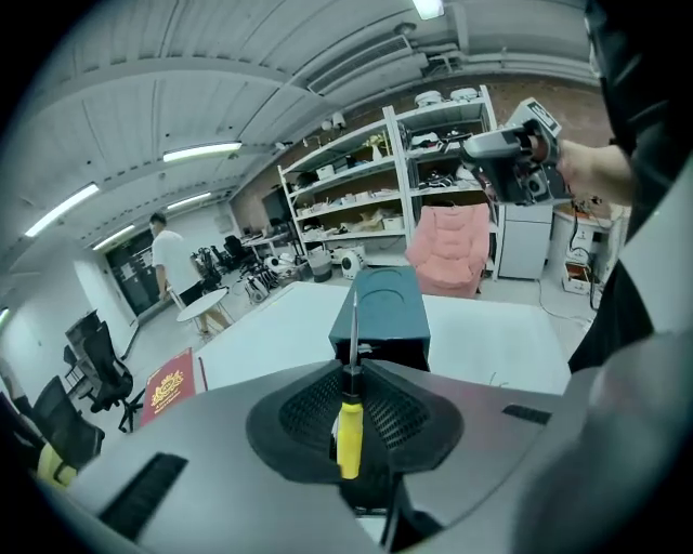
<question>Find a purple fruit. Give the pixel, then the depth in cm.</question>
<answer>I don't see any purple fruit in this image.</answer>
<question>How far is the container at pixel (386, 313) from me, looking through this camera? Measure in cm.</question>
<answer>27.5cm.</answer>
